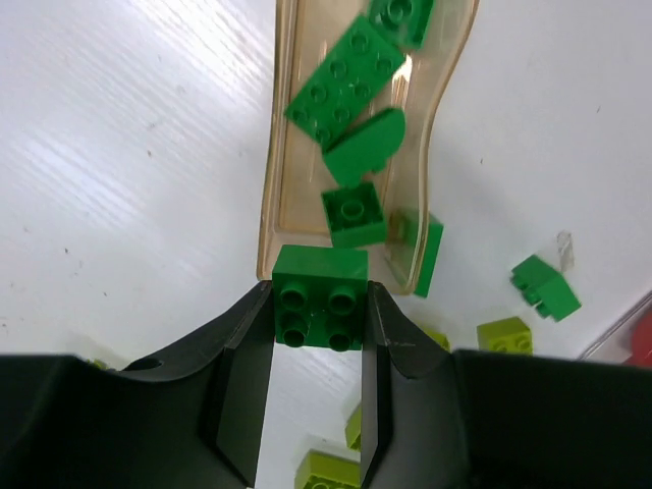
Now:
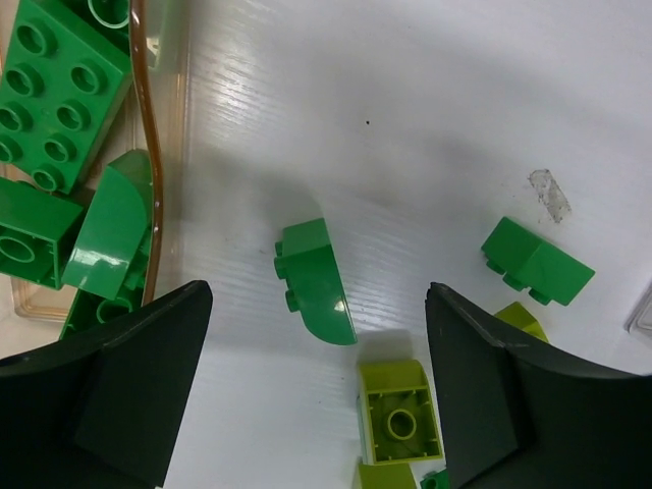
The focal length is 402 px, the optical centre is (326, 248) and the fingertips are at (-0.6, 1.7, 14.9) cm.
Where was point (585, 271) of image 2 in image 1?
[575, 303]
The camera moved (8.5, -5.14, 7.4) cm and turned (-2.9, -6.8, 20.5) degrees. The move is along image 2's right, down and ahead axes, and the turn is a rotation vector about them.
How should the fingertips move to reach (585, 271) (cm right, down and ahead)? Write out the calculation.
Same point in image 1: (575, 303)
Lens distortion: small
With the camera's turn undone = (575, 303) rotated by (2.9, 6.8, -20.5) degrees = (646, 179)
Shift in y = 179 - 271 = -92 px
Pixels from centre = 179 - 248 = -69 px
Depth = (focal length * move down - pixels from centre * move ahead) / shift = (402 * (-5.14) - (-69) * 7.4) / (-92) = (-2066.28 - (-510.6)) / (-92) = -1555.68 / (-92) = 16.9 cm
Right of the camera = (x - centre x) * depth / focal length = (585 - 326) * 16.9 / 402 = 10.9 cm
Down from the camera = (y - centre y) * depth / focal length = (271 - 248) * 16.9 / 402 = 1.0 cm
Offset = (right, down, depth) - fingertips = (10.9, 1.0, 16.9) - (-0.6, 1.7, 14.9) = (11.5, -0.7, 2.0) cm
Between the fingers? no
